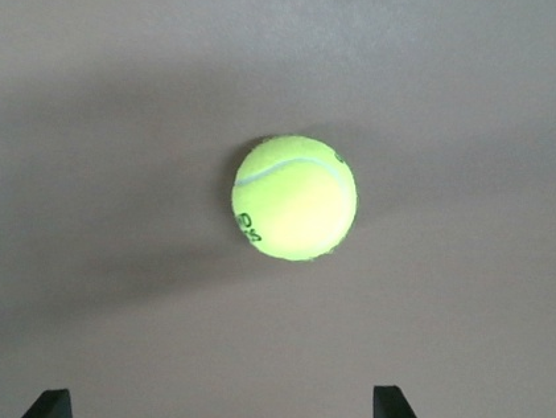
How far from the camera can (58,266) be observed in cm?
31.2

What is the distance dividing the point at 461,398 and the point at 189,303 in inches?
8.04

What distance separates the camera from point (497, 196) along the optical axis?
32.9 centimetres

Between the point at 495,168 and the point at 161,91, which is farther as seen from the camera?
the point at 495,168

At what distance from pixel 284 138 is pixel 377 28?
87 millimetres

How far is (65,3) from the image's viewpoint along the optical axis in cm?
27.4

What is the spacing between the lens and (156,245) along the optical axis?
0.32 metres

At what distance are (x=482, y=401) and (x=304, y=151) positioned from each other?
23.7 cm

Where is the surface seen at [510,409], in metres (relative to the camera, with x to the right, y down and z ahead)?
(0.167, 0.144, 0.372)

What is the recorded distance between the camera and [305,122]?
1.001ft

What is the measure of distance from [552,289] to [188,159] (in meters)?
0.26

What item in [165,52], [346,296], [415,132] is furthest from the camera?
[346,296]

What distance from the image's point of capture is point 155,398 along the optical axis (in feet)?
1.12

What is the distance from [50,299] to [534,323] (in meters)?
0.32

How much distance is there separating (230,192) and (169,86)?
0.235 feet

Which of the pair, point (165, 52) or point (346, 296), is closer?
point (165, 52)

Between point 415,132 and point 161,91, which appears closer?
point 161,91

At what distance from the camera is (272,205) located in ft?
0.84

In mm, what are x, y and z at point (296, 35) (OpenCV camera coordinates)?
(10, -99, 292)

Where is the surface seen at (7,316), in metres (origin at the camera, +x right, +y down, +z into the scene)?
(-0.173, 0.069, 0.317)

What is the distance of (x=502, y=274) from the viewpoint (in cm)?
34.3

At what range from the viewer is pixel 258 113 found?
0.987 ft

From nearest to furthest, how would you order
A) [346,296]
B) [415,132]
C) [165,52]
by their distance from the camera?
[165,52] < [415,132] < [346,296]
